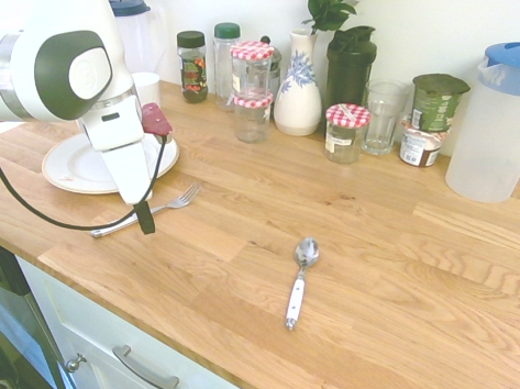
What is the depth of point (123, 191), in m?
0.54
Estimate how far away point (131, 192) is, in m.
0.55
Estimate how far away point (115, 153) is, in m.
0.53
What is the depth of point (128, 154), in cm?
52.8
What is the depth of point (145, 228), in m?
0.65
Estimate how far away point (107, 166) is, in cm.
52.4
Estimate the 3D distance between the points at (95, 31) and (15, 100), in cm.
11.2
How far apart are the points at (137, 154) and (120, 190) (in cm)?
5.1
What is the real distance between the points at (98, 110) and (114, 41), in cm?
8.3
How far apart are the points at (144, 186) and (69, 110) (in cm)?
13.6
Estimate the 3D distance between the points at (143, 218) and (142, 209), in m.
0.02
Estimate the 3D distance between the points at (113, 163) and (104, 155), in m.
0.01
